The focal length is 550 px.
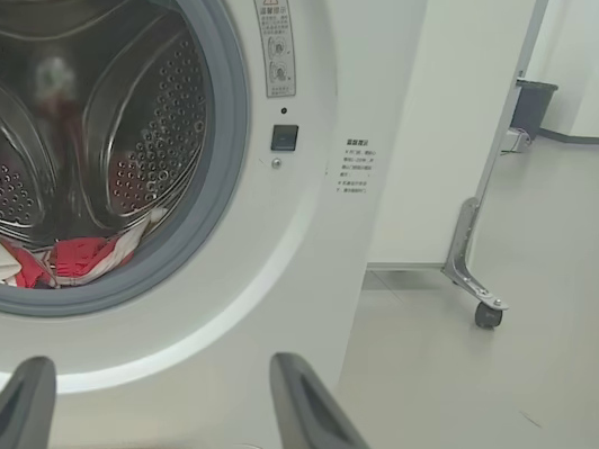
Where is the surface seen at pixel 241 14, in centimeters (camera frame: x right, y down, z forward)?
(-4.5, -15.7, 44.4)

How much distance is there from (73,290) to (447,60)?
941 millimetres

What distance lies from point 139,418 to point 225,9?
388 mm

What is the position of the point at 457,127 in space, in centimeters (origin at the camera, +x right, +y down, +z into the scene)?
(30.7, -18.7, 127.1)

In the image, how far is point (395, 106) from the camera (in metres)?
0.498

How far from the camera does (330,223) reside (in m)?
0.516

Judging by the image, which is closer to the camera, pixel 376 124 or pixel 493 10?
pixel 376 124

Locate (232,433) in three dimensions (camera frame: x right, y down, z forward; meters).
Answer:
(-0.069, 0.232, 0.594)

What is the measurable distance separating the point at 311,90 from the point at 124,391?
327mm

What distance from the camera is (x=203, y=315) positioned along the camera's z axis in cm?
51.5

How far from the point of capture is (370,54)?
1.558ft

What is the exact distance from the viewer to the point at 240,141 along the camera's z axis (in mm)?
475

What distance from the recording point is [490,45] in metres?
1.222

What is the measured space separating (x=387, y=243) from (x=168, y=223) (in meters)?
0.903

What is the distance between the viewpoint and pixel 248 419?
58.8cm

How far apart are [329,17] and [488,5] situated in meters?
0.831

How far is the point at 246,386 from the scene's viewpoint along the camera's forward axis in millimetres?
571

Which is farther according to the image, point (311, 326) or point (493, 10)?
point (493, 10)

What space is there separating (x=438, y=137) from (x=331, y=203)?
2.654 ft

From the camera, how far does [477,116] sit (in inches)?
50.18

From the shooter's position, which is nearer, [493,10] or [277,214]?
[277,214]
